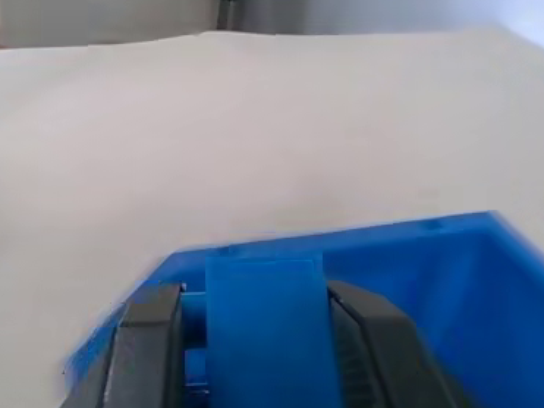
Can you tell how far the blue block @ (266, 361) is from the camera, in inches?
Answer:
~3.2 in
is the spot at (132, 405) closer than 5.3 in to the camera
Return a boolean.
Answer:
True
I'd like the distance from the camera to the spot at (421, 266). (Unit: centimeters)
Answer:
~23.0 cm
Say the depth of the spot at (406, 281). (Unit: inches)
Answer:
~9.1 in
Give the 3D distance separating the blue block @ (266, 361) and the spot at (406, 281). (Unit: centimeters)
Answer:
~15.9 cm
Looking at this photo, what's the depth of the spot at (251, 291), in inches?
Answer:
~3.5 in
